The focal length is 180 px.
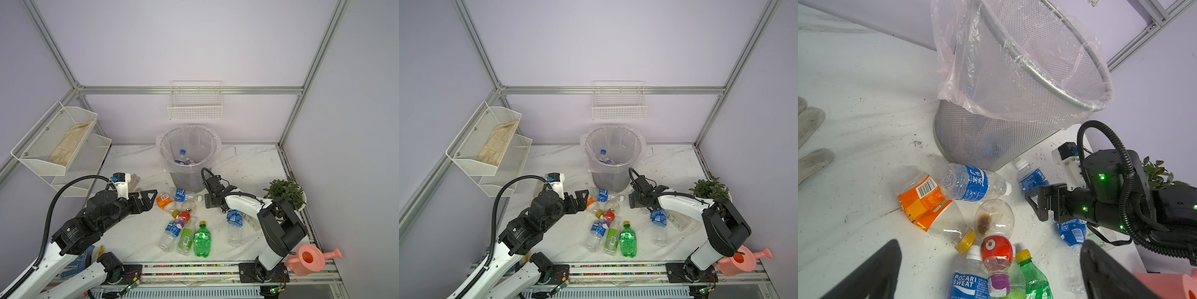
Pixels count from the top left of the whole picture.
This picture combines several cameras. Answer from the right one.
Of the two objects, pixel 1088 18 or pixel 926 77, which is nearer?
pixel 926 77

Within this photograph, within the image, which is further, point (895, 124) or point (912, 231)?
point (895, 124)

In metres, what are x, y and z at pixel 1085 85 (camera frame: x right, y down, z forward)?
(0.162, -0.111, 0.332)

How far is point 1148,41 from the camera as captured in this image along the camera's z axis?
68.5cm

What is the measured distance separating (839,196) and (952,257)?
21.0 cm

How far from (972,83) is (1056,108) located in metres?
0.104

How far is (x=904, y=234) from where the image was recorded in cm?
29.7

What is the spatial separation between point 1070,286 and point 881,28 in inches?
31.11

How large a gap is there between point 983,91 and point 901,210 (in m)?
0.246

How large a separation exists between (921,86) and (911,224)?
1.036 ft

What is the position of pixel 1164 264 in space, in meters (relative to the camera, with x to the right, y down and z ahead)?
(0.556, 0.357, 0.608)

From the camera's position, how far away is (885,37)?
460 mm

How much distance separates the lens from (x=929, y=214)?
0.298m

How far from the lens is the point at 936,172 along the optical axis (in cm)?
37.4

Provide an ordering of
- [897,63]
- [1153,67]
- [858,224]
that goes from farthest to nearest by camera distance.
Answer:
[1153,67]
[897,63]
[858,224]

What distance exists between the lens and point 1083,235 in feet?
1.414

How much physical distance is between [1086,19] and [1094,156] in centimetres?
52.9

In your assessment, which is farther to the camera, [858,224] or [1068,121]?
[858,224]

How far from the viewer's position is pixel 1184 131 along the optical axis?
23.38 inches

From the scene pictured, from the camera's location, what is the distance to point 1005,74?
0.636 ft

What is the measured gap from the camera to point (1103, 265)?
3.07 inches

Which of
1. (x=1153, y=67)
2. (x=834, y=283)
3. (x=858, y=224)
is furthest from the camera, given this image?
(x=1153, y=67)

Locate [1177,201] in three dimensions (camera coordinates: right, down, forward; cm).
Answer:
(23.6, 6.4, 24.1)
